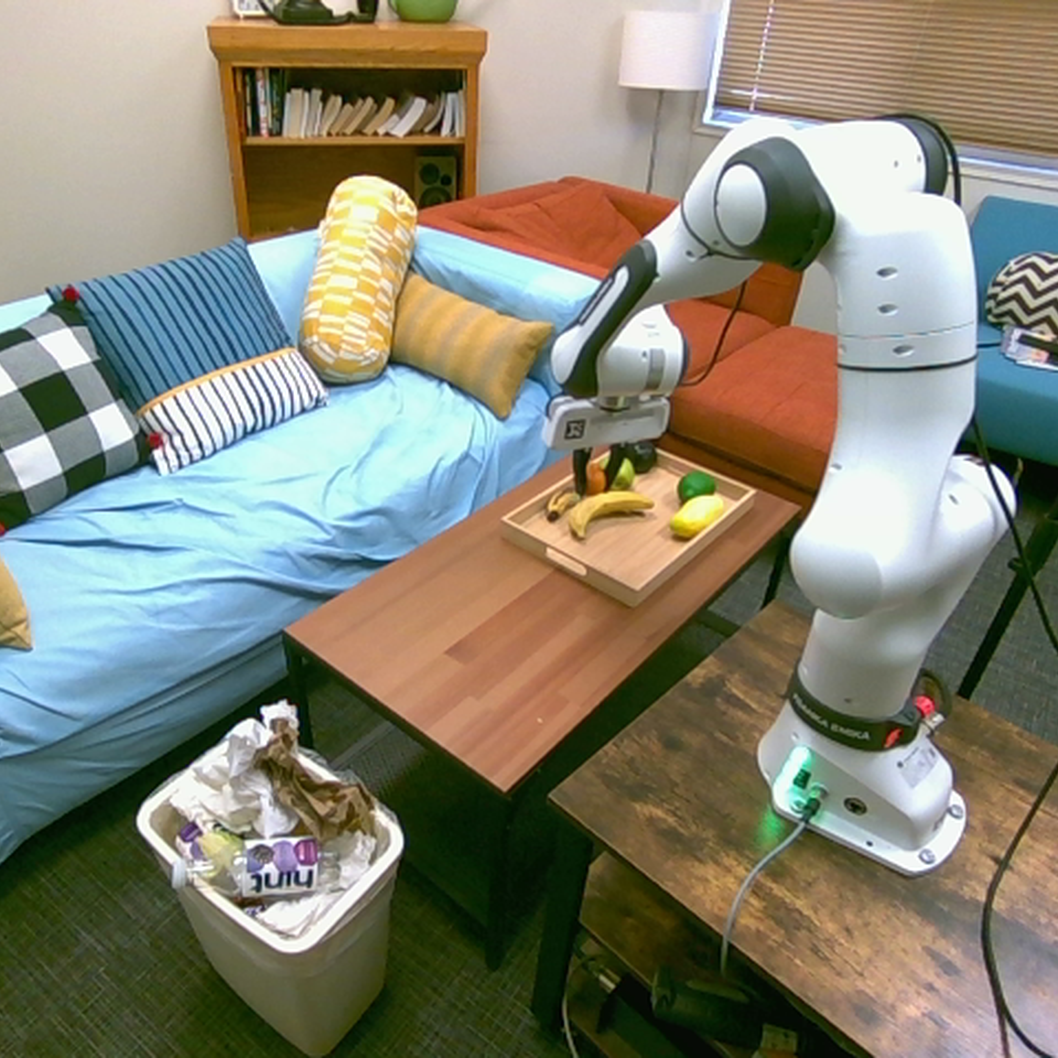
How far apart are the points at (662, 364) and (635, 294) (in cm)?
16.2
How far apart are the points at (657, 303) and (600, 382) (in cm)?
14.7
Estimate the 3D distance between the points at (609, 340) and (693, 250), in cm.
15.8
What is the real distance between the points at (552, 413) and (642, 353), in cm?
19.0
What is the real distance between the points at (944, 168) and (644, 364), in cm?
41.0
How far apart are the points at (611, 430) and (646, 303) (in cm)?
33.5
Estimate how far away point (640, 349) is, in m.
1.118
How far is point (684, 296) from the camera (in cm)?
98.3
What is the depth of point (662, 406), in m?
1.312
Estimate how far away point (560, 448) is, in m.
1.295
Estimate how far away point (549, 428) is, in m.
1.276
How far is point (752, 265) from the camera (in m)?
0.939
